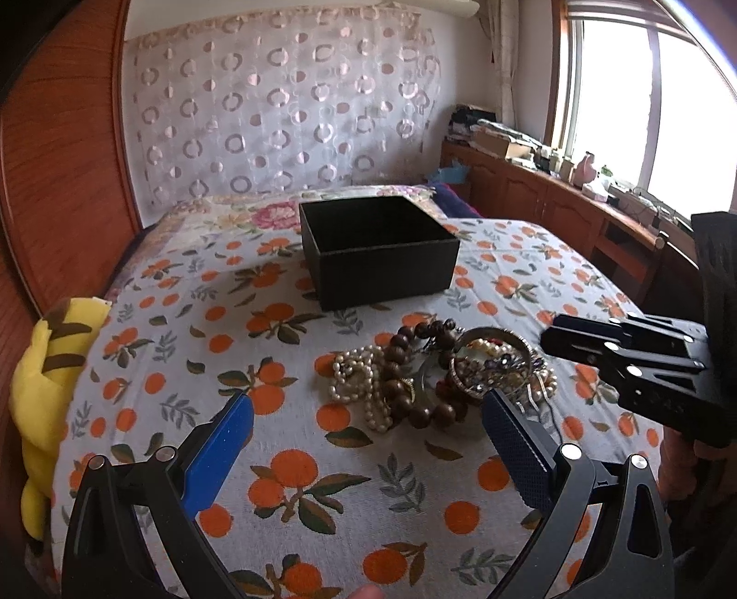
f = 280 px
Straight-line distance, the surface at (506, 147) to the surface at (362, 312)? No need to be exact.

1.8 metres

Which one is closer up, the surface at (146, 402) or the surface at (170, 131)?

The surface at (146, 402)

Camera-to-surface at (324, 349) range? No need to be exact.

0.2 metres

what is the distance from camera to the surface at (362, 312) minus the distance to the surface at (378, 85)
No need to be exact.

-1.3 metres

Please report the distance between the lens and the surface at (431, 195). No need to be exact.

1.3 metres

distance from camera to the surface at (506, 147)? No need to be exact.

1.4 metres

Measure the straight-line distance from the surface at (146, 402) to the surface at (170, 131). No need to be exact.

2.1 metres

